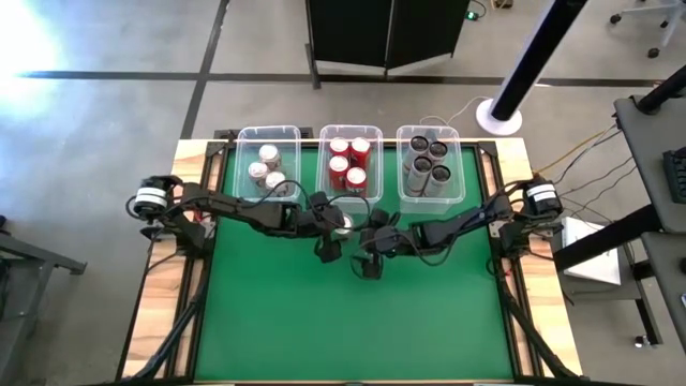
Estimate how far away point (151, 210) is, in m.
0.68
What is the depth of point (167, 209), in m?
0.67
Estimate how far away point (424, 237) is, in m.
0.81
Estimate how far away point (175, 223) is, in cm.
78.2
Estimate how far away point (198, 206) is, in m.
0.68
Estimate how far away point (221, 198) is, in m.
0.71
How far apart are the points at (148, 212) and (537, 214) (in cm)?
76.8
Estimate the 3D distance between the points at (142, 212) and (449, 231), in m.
0.65
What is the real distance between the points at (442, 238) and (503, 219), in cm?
13.8
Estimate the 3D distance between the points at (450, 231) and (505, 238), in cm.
22.5
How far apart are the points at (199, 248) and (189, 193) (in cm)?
29.6
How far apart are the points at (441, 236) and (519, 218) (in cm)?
16.8
